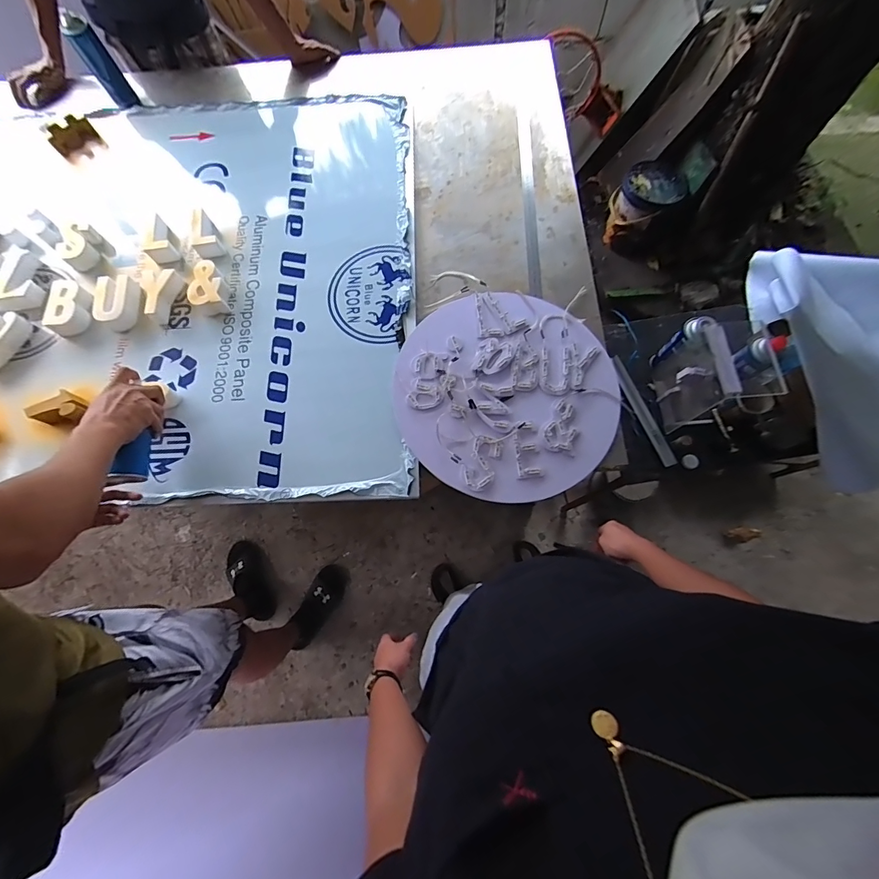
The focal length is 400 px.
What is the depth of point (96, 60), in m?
1.015
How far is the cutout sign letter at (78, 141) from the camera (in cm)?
103.6
